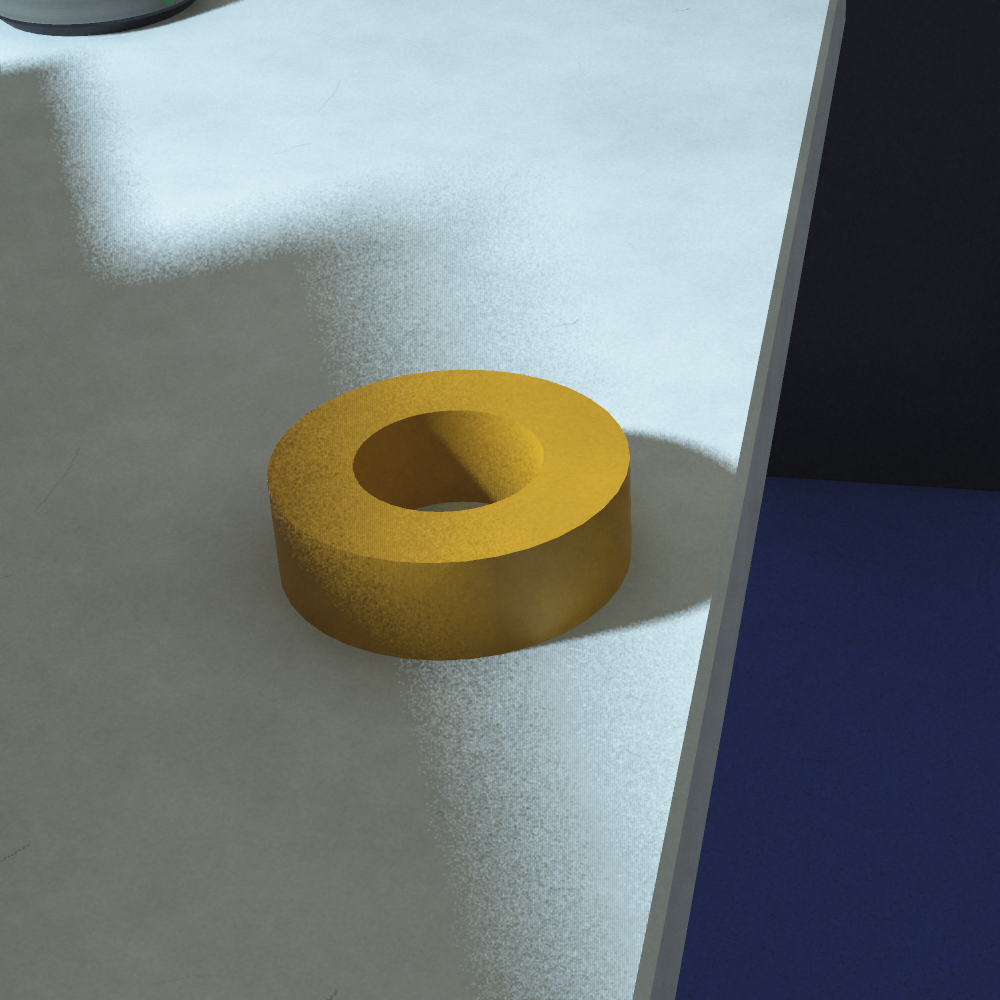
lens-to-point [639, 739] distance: 0.304 m
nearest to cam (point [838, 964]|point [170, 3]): Point [170, 3]
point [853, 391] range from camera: 1.723 m
